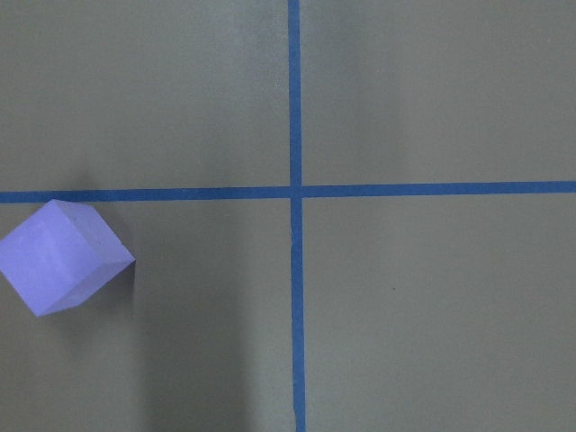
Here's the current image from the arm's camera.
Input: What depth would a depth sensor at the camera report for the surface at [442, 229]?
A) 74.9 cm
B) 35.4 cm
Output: B)
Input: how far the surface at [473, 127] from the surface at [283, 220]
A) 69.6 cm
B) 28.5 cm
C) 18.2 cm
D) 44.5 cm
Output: C)
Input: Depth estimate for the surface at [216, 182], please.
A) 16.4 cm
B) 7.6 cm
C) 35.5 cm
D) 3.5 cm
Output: C)
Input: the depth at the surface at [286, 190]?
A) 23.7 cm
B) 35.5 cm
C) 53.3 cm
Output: B)
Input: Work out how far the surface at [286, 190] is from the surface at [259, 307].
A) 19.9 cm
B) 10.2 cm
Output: B)
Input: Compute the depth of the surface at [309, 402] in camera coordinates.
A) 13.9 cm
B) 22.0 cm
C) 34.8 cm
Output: C)
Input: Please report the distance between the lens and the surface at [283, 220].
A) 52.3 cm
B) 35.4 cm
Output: B)
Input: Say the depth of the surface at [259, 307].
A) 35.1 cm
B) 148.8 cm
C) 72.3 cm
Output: A)
